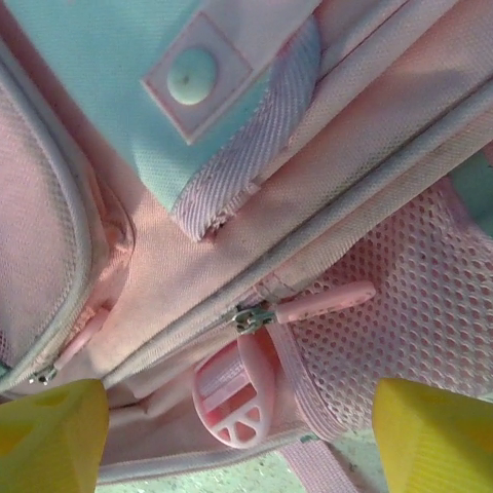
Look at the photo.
<question>Lateral offset direction of the pink strap near 317,467 relative to the TCP: left or right?</question>
<answer>right</answer>
<question>How far would my fingertips travel in a straight line to get to the backpack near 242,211, in inches? Leave out the unit.</question>
<answer>1.9</answer>
<question>Please tell me if, in the camera image, the end effector must shift up or down to be aimed at the pink strap near 317,467.</question>
<answer>down</answer>
<question>What is the depth value of the pink strap near 317,467, in inches? Leave out the unit.</question>
<answer>7.5</answer>
